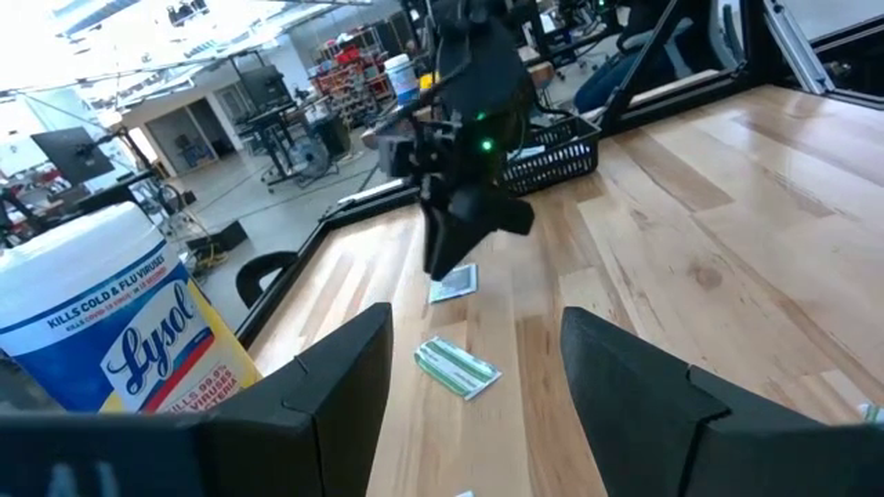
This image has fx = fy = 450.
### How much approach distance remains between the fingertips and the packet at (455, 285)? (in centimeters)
35.4

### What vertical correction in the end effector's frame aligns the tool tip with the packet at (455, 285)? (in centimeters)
down by 14.6

